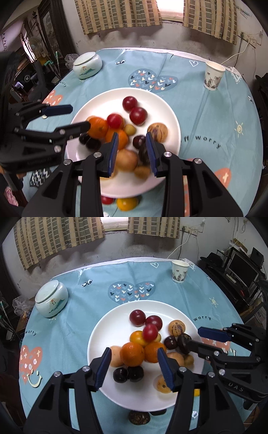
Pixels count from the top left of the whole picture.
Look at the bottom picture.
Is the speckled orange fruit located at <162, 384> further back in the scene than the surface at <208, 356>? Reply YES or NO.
YES
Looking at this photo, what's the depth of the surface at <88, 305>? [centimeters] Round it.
roughly 29 cm
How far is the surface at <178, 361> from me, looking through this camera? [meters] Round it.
roughly 0.17 m
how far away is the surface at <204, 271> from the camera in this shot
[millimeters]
roughly 874 mm
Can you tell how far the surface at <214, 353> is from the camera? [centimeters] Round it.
roughly 8 cm
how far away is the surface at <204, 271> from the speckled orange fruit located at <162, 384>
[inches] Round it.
roughly 50 in
